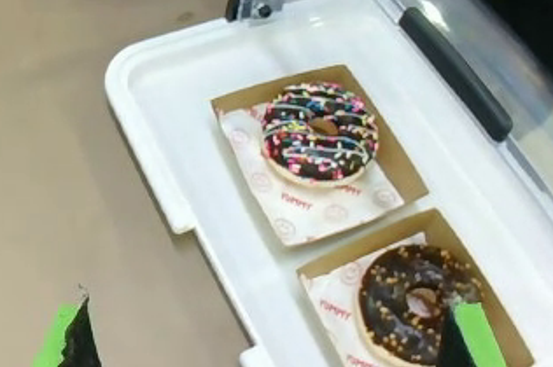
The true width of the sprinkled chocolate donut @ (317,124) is 0.091 meters.
